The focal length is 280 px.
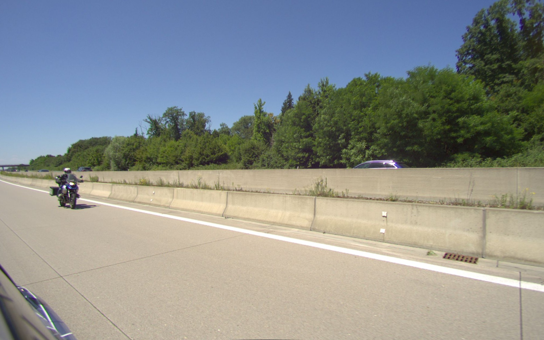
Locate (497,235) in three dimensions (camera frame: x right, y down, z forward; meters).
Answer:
(3.95, 1.11, 4.86)

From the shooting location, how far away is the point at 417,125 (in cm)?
2717

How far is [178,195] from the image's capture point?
11.6m

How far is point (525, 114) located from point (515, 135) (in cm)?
699

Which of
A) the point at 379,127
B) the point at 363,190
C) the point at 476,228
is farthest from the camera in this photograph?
the point at 379,127

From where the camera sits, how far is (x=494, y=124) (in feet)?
83.5

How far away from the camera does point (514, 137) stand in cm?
2562

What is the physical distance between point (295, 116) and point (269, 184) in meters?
25.4

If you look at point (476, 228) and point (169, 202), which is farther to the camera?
point (169, 202)

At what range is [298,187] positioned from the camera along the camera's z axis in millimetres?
10422

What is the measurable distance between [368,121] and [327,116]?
180 inches

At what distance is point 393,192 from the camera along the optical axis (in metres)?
8.16

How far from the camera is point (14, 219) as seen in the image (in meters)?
9.33

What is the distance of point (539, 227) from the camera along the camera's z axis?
4528 mm

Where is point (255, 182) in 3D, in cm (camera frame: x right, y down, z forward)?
(-49, 55, 1190)

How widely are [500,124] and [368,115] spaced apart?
1113 centimetres

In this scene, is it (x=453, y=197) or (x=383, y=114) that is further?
(x=383, y=114)

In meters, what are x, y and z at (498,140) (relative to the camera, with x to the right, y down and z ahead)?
(21.21, -2.54, 25.98)

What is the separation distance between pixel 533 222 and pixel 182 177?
14329 mm

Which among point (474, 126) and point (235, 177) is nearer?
point (235, 177)

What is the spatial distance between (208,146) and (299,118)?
23.4 metres

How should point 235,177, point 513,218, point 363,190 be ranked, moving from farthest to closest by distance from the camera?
point 235,177, point 363,190, point 513,218

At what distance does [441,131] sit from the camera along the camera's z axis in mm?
26269
